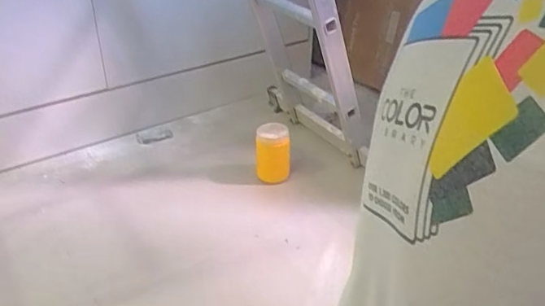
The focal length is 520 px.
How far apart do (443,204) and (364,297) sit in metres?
0.191

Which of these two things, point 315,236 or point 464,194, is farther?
point 315,236

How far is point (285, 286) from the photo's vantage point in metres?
1.495

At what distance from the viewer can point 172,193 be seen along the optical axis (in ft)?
4.772

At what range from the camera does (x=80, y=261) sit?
1.165 m

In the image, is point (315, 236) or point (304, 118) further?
point (304, 118)

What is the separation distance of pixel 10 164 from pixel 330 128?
3.078 ft

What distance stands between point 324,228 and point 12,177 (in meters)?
0.858

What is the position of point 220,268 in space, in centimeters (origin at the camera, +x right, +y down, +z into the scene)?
(-13.0, 28.8, 128.1)

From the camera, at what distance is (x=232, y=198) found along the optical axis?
1.477 m

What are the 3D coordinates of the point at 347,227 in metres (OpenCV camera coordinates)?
(0.193, 0.191, 1.325)

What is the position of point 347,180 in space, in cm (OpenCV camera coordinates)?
(23.4, 8.5, 160.2)

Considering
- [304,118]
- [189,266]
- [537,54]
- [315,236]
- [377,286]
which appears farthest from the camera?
[304,118]

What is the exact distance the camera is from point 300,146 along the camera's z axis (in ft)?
5.435

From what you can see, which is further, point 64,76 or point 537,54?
point 64,76

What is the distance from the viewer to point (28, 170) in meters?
1.426

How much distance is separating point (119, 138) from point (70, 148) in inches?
5.86

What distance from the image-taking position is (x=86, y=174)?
4.795 ft

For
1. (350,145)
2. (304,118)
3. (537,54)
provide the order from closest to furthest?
(537,54) < (350,145) < (304,118)

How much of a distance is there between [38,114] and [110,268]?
20.48 inches

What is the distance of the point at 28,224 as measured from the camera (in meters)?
1.261

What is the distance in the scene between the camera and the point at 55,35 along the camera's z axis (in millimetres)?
1278

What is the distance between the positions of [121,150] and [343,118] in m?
0.673
